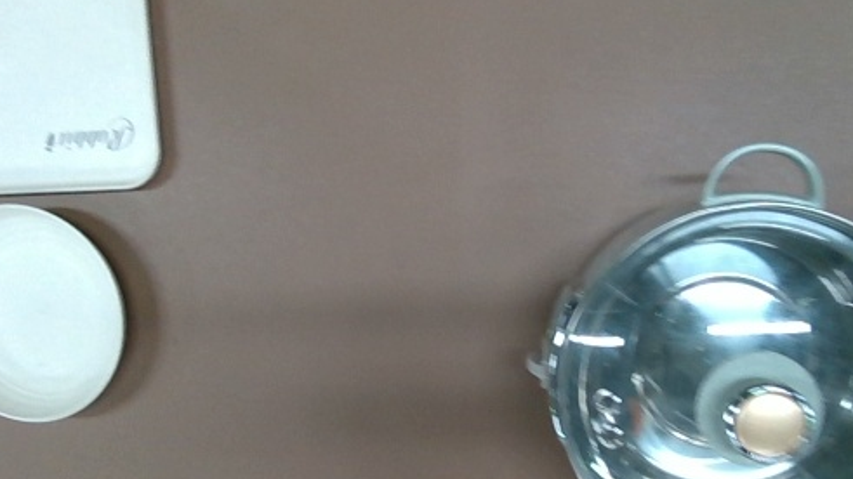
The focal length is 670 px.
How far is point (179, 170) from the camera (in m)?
0.59
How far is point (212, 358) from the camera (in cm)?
60.9
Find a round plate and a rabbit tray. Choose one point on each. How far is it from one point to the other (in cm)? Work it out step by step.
Round plate: pixel (26, 313), depth ≈ 62.7 cm
Rabbit tray: pixel (40, 61), depth ≈ 59.0 cm
Gap in the image plane ≈ 22.7 cm
Depth gap = 62.7 − 59.0 = 3.7 cm
Total distance = √(gap in the image plane² + depth gap²) = √(22.7² + 3.7²) = 23.0 cm
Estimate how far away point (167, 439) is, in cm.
62.7
